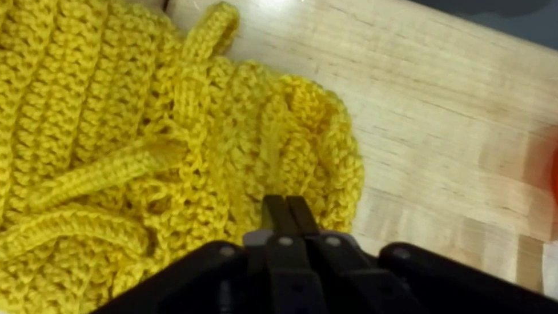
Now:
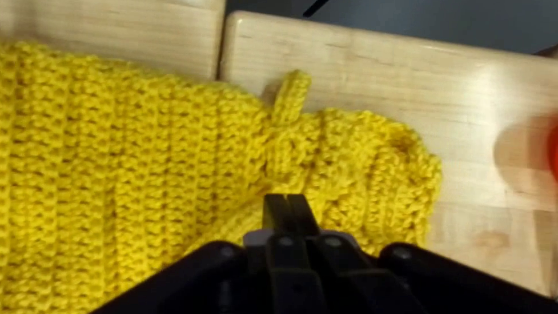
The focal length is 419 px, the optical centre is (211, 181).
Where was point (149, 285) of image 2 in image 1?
on the gripper
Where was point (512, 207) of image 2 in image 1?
[491, 223]
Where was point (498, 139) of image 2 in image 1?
[488, 139]
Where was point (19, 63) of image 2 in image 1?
out of view
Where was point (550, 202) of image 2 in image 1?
[544, 230]
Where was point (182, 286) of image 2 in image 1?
on the gripper
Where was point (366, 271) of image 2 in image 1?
on the gripper
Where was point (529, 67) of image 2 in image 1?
[546, 61]
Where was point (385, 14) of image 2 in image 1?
hidden
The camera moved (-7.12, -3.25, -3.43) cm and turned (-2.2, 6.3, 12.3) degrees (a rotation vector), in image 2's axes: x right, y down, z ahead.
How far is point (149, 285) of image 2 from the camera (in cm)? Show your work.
In image 1: it moves with the camera, so can't triangulate
Depth ≈ 10.4 cm
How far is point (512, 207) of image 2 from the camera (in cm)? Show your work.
In image 1: (491, 223)
Lens distortion: small
Corrected for the turn = (491, 223) rotated by (2.2, -6.3, -12.3) degrees = (429, 153)
Disparity in x = 429 − 512 = -83 px
Pixels from centre = 429 − 211 = 218 px
Depth = (focal length × move right − pixels from centre × move ahead) / disparity = (419 × (-7.12) − 218 × (-3.43)) / (-83) = (-2983.28 − (-747.74)) / (-83) = -2235.54 / (-83) = 26.9 cm
